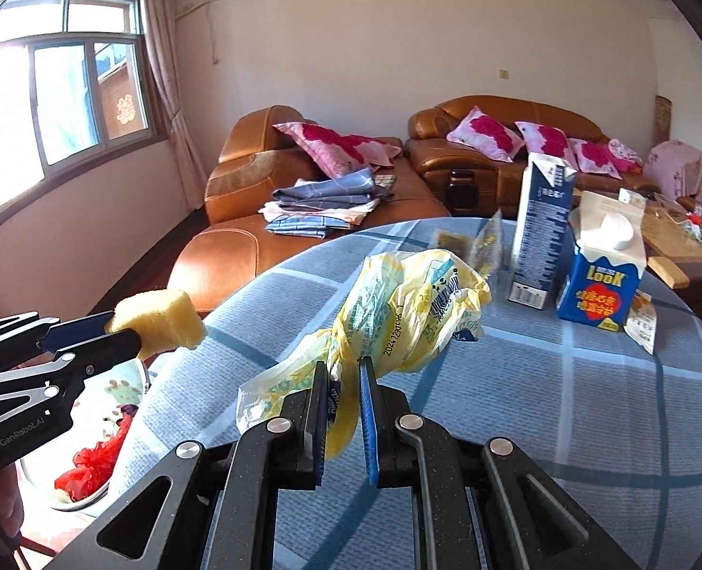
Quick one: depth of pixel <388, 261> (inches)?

5.7 in

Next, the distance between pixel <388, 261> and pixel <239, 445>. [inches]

4.2 in

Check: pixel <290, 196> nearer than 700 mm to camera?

no

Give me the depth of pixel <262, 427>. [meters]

0.072 m

